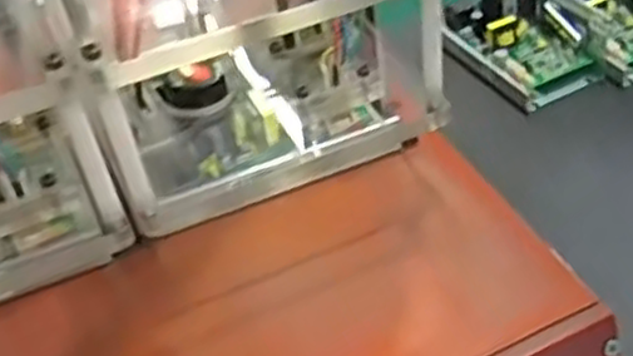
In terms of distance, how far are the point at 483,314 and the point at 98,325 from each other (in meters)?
0.167

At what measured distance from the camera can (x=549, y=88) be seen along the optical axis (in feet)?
1.998

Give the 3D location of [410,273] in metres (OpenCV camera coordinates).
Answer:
(0.042, 0.043, 0.386)

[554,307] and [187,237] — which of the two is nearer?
[554,307]

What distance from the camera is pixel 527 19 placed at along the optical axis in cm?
65.9

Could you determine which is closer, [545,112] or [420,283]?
[420,283]

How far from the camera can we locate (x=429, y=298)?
1.231ft

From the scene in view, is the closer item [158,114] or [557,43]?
[158,114]

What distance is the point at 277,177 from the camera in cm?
43.1

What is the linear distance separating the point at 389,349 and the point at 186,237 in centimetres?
12.3

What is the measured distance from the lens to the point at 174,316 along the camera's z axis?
38.6 centimetres

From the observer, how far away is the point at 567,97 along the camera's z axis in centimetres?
61.1

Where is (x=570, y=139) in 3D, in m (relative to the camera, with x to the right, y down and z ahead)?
(0.179, -0.027, 0.598)

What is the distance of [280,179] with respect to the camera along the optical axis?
16.98 inches

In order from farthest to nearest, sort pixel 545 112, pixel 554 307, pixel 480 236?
1. pixel 545 112
2. pixel 480 236
3. pixel 554 307

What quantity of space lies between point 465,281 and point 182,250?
135 millimetres

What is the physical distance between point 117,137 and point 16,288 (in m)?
0.097

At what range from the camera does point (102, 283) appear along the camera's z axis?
1.343 ft

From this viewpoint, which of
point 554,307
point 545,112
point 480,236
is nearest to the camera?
point 554,307

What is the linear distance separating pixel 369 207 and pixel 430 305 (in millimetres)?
68

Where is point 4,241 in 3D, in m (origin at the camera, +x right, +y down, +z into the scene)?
(-0.136, 0.028, 0.401)

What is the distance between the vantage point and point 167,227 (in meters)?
0.411

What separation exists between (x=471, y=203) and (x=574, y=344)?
0.304 ft
